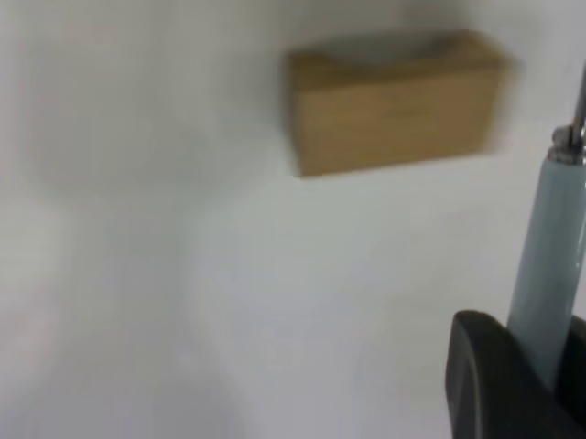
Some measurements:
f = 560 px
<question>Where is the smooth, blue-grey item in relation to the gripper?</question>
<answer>It is held at the black gripper fingers, in the lower right of the photo.</answer>
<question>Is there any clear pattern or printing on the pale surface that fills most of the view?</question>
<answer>No, it looks plain, with only soft, blurry shading.</answer>
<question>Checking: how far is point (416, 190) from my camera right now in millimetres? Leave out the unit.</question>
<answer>235</answer>
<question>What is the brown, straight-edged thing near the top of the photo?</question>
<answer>It looks like a small box or block, though it is blurry.</answer>
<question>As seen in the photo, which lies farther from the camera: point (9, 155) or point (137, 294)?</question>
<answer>point (137, 294)</answer>
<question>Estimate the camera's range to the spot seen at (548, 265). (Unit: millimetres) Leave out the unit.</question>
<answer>109</answer>
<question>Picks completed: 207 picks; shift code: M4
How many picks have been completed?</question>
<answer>207 picks</answer>
